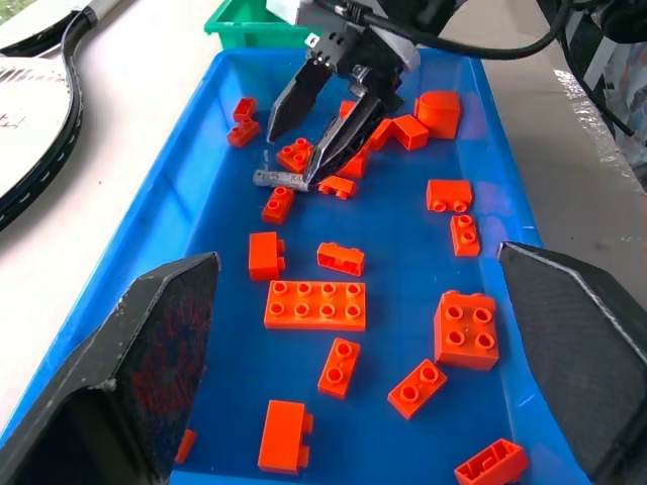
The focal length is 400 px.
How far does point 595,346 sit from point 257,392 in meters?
0.179

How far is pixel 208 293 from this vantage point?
0.092 meters

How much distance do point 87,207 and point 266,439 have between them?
0.235 m

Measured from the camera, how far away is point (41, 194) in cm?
32.5

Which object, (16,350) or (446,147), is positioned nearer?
(16,350)

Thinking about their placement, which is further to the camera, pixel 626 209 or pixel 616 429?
pixel 626 209

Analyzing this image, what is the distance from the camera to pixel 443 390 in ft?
0.680

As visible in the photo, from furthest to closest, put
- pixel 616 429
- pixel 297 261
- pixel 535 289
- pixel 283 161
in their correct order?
pixel 283 161 > pixel 297 261 > pixel 535 289 > pixel 616 429

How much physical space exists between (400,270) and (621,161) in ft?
0.727

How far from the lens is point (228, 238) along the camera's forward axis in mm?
280

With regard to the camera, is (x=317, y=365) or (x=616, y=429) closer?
(x=616, y=429)

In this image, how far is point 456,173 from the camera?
307 millimetres

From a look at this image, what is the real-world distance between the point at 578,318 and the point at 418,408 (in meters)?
0.145

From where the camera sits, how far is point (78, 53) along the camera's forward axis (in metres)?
0.486

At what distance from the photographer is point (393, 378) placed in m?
0.213

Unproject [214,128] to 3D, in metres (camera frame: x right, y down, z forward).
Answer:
(-0.086, -0.092, 0.320)

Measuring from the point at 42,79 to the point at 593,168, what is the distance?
548 mm

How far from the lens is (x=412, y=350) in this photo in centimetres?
22.2

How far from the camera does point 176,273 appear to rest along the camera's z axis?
7.5cm

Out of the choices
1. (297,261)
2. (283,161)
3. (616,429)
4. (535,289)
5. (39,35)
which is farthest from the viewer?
(39,35)

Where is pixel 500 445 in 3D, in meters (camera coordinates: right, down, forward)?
(0.083, 0.094, 0.185)

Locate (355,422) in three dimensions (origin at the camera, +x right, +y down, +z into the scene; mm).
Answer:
(16, 89, 199)

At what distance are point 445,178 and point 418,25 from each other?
0.109 meters
